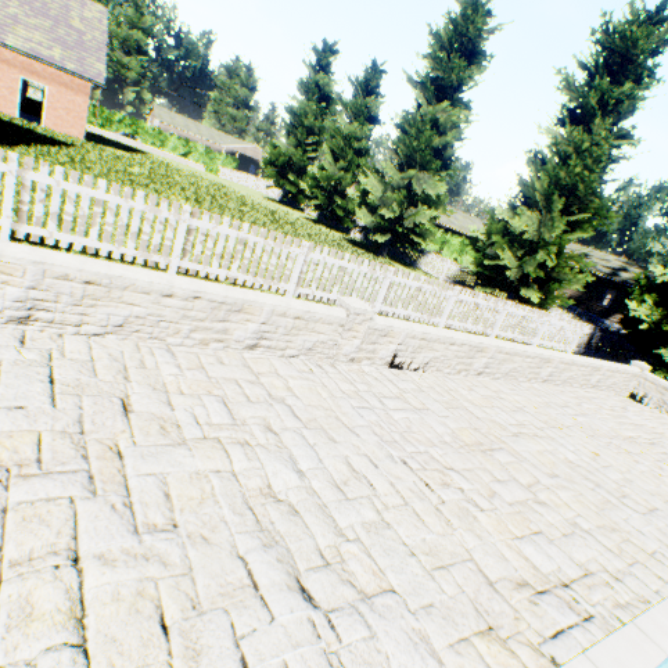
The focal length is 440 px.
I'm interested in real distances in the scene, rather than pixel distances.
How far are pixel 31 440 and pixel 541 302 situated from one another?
59.0ft

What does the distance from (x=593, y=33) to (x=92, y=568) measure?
67.9ft

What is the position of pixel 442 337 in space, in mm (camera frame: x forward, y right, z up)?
(7864, 1973, -76)

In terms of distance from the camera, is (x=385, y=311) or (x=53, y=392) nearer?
(x=53, y=392)

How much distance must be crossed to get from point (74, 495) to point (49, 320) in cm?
257

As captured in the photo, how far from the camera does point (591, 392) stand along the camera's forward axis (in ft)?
37.2

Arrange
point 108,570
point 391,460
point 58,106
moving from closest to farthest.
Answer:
point 108,570 < point 391,460 < point 58,106

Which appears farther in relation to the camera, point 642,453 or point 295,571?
point 642,453

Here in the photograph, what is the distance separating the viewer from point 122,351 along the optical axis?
5.05 m

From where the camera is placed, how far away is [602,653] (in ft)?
9.79

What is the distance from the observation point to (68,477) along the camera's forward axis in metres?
3.10

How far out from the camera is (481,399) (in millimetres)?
7682

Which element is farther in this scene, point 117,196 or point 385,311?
point 385,311

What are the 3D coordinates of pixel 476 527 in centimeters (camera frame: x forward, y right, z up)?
(403, 136, -184)

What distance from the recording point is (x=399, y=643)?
2629 millimetres

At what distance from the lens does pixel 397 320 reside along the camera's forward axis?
734cm

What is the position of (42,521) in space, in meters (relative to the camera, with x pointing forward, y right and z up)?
(2.71, -1.74, -1.13)

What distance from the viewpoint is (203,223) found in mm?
8516

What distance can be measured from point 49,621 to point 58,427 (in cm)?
169

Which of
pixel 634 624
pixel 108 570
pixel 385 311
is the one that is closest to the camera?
pixel 108 570

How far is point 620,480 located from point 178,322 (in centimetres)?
668

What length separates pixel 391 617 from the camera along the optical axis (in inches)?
110

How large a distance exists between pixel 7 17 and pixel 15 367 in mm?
31163
